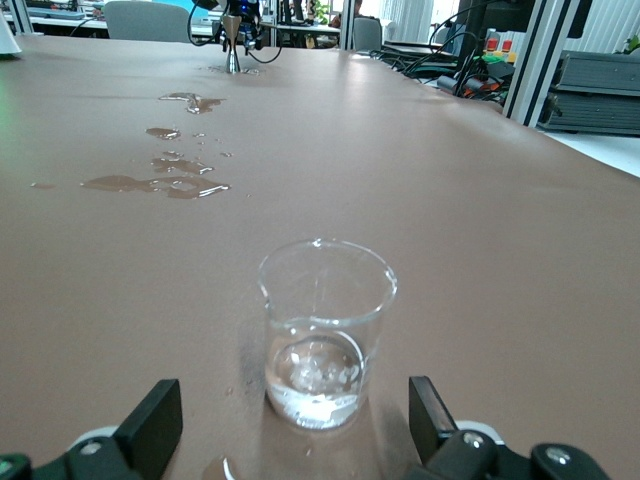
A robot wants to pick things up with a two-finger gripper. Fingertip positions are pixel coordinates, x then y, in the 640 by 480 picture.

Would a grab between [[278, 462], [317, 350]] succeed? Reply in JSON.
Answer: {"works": true}

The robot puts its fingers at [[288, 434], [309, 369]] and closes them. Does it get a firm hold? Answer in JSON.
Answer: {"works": true}

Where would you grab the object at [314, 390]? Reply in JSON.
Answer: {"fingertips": [[289, 465], [315, 351]]}

